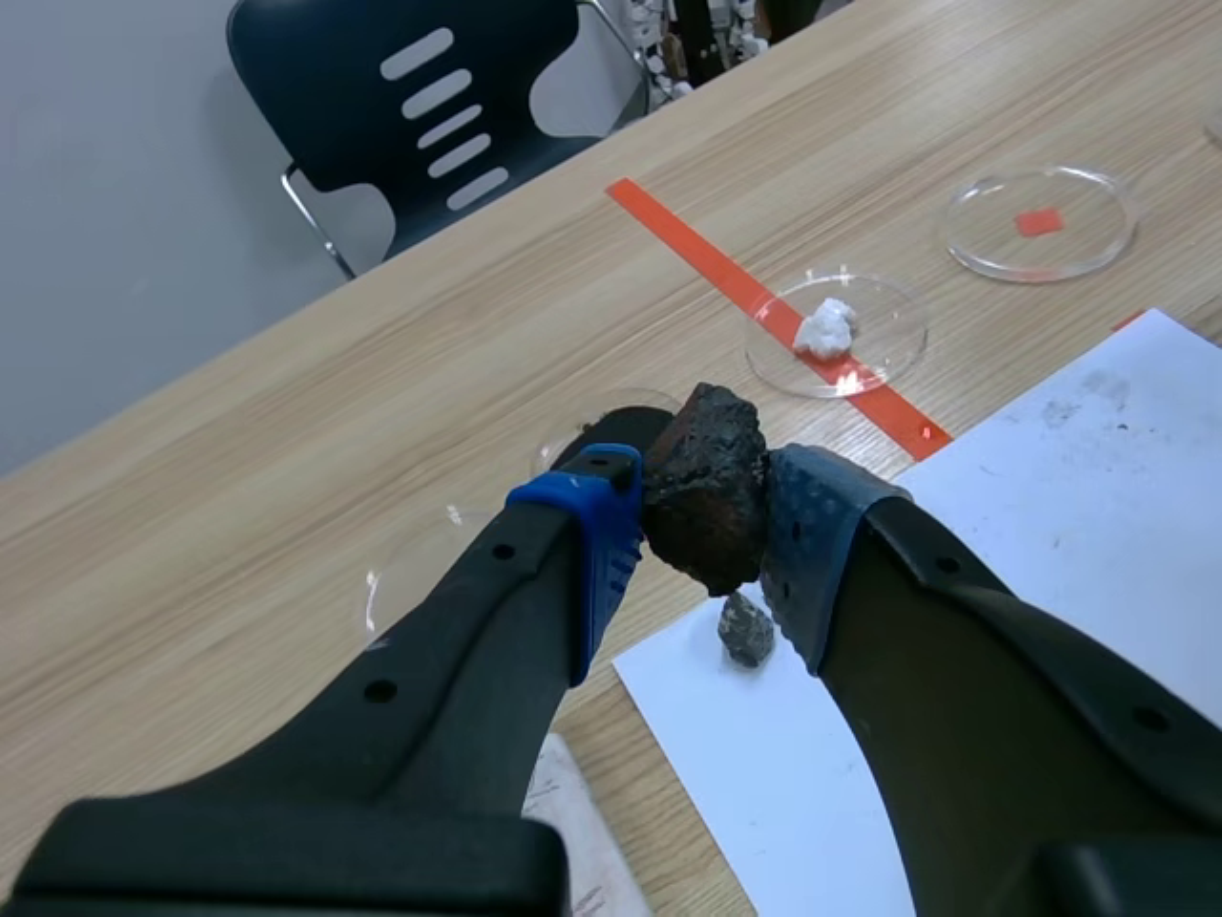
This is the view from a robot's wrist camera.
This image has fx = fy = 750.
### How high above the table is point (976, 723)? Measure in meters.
0.194

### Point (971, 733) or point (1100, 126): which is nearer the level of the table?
point (1100, 126)

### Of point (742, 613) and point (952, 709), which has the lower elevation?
point (742, 613)

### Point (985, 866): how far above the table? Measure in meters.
0.185

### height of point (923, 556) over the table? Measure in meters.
0.196

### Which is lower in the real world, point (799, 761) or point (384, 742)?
point (799, 761)

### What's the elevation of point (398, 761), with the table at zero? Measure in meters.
0.226

